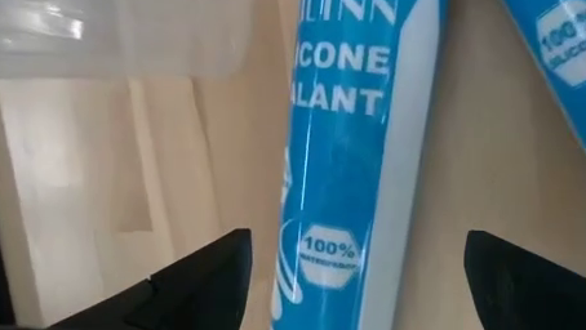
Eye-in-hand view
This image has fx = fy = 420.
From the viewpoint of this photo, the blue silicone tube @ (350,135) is 5.0 in away.
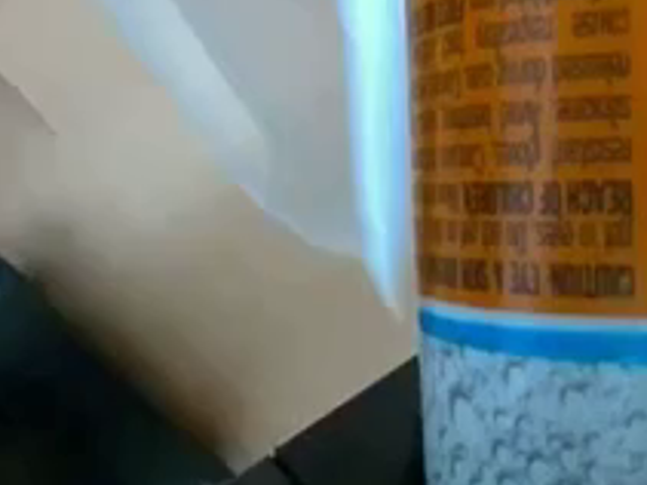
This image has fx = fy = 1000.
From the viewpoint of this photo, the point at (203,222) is 14.6 in away.
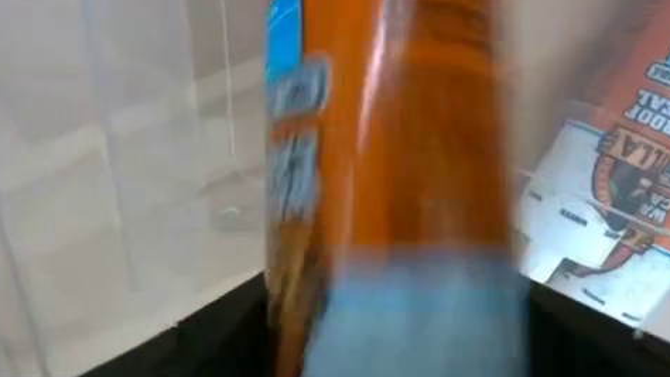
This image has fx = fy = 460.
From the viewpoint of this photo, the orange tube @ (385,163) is 2.8 in away.
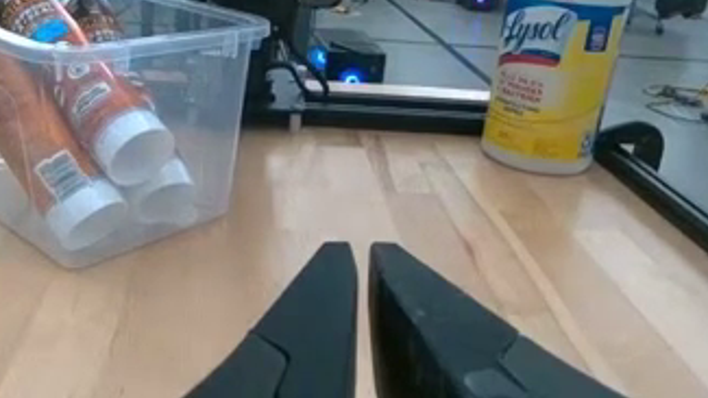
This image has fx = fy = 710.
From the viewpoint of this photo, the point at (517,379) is 2.7 in away.
